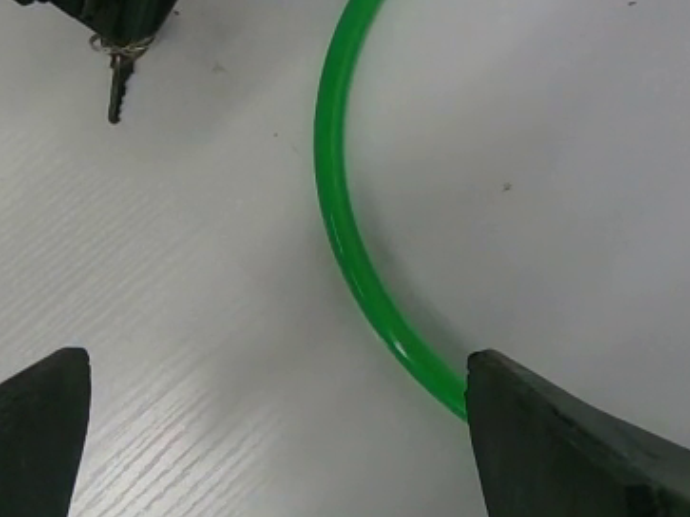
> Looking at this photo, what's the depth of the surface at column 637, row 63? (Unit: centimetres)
32.1 centimeters.
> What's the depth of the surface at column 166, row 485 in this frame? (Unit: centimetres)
29.1 centimeters.
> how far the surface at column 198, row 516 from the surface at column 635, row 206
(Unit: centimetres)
21.7 centimeters.
